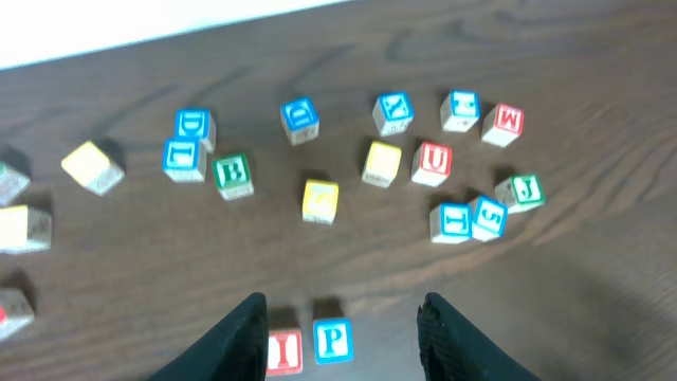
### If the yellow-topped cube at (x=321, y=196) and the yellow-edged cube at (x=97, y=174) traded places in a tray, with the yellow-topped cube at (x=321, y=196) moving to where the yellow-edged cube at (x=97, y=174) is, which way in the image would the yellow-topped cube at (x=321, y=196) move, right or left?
left

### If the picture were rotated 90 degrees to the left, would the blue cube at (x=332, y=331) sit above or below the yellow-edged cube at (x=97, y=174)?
above

